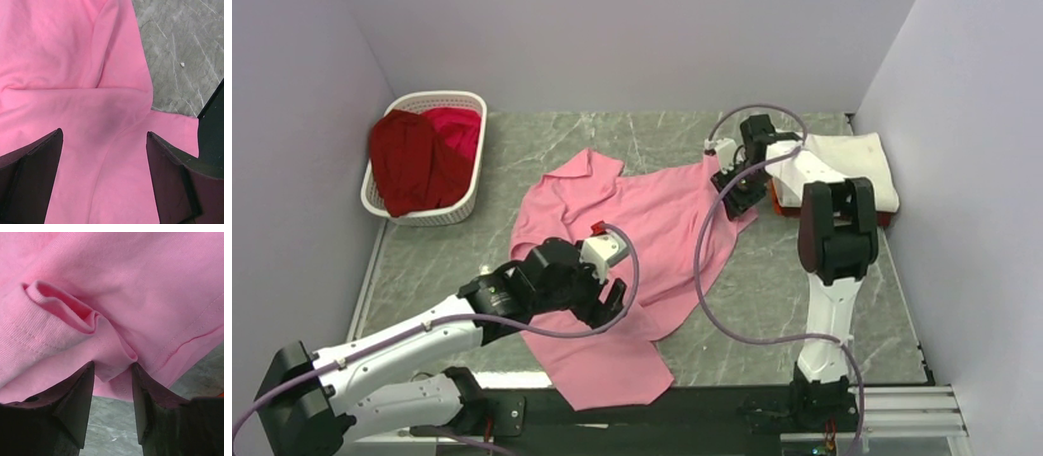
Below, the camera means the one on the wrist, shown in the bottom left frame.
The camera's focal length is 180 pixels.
Judge whether the pink sleeve at [106, 358] lies more than 0.06 m away from the camera.
Yep.
How far away does the surface at [87, 268] sit from the point where this was shot? Use a full sentence.
The depth of the surface at [87, 268] is 0.12 m.
So how far away from us is the surface at [136, 386] in this picture? Use a full sentence.
The distance between the lens and the surface at [136, 386] is 0.11 m.
Check whether the distance from the camera to the surface at [54, 256] is below 0.2 m.
Yep.
If I'm looking through this camera, how far away is the surface at [123, 261]? Use a full sentence.
The depth of the surface at [123, 261] is 0.12 m.
Estimate depth: the surface at [11, 315]. Use a full sentence.
The range from the camera to the surface at [11, 315] is 0.09 m.
Quick one: depth of the surface at [90, 383]? Use a full sentence.
Measured from the camera, the surface at [90, 383] is 0.13 m away.
